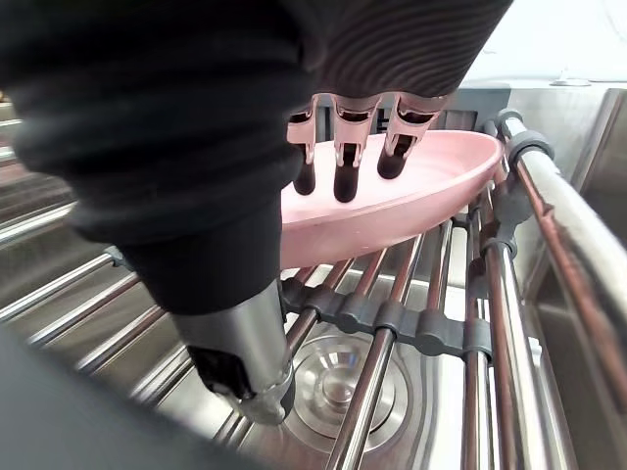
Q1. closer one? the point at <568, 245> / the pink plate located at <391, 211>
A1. The point at <568, 245>

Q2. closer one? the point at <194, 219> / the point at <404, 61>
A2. The point at <194, 219>

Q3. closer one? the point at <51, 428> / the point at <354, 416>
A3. The point at <51, 428>

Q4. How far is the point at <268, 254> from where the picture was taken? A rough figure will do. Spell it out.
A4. Six centimetres

